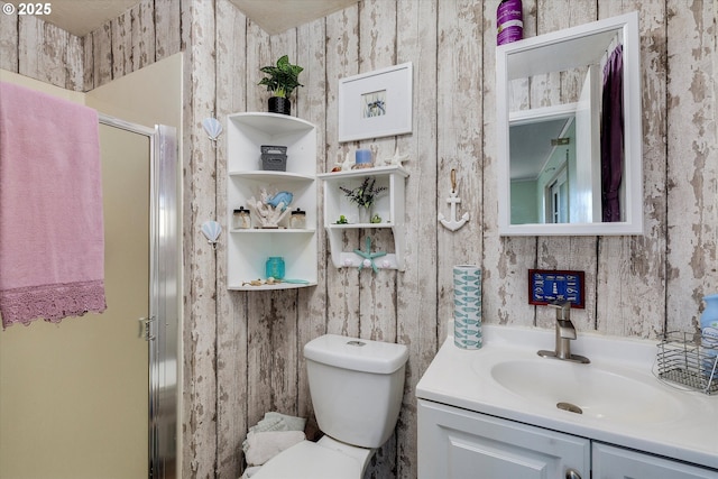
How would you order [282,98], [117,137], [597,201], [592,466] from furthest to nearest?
[282,98]
[117,137]
[597,201]
[592,466]

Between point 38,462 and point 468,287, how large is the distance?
1.77 meters

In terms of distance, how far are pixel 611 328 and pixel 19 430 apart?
2177 millimetres

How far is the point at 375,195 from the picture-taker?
1426 millimetres

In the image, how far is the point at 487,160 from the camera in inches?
48.4

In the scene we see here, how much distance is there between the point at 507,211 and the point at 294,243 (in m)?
1.00

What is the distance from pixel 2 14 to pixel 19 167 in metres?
1.30

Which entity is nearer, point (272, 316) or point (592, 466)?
point (592, 466)

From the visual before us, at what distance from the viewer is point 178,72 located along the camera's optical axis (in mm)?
1319

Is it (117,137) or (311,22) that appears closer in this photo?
(117,137)

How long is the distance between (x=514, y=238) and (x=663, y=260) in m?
0.43

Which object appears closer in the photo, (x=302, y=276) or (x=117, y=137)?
(x=117, y=137)

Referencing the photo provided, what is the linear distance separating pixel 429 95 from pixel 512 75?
33cm

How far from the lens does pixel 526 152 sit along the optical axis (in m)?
1.09

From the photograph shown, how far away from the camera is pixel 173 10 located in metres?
1.35

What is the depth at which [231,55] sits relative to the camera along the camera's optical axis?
144 cm

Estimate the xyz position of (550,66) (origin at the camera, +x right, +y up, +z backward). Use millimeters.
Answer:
(650, 587, -1085)

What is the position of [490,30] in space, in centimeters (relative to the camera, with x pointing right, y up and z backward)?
(51, 80, -123)

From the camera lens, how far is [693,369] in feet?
2.92

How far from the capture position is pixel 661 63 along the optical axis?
100 cm

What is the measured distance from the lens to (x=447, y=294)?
1.30 m

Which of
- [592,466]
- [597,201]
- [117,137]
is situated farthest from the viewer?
[117,137]

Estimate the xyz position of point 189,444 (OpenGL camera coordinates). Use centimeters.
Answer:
(-69, -83, -129)
